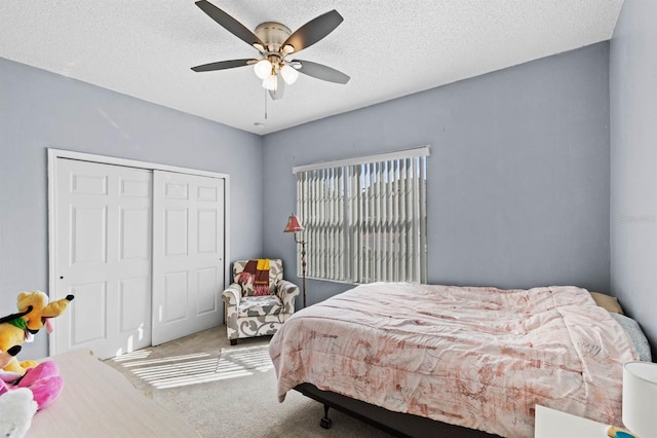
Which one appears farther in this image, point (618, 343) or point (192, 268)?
point (192, 268)

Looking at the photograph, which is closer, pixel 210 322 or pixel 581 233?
pixel 581 233

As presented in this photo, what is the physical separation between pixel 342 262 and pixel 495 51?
105 inches

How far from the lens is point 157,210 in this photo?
3.60 m

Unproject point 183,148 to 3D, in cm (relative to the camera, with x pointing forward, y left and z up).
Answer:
(385, 184, 89)

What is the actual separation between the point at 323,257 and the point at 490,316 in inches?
88.7

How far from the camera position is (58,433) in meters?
0.97

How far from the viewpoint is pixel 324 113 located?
395 cm

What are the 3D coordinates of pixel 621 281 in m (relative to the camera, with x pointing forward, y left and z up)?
(2.07, -2.00, -0.42)

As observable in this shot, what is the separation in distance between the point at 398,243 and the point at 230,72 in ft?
7.98

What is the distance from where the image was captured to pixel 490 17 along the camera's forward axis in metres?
2.10

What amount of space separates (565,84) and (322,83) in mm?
2112

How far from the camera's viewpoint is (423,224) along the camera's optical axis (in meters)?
3.28

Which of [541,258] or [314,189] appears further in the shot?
[314,189]

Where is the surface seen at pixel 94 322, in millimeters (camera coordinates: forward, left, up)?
(3096, 2379, -1051)

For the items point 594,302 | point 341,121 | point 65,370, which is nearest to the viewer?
point 65,370

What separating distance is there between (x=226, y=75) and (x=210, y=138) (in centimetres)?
147

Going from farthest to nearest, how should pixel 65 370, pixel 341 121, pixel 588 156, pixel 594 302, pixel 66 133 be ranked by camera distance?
1. pixel 341 121
2. pixel 66 133
3. pixel 588 156
4. pixel 594 302
5. pixel 65 370

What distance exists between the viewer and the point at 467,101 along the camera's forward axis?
9.86 ft

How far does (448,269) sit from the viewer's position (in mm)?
3119

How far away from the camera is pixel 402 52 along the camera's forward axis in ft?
8.24

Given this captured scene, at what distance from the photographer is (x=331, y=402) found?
1.98 m

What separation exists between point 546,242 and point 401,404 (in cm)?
195
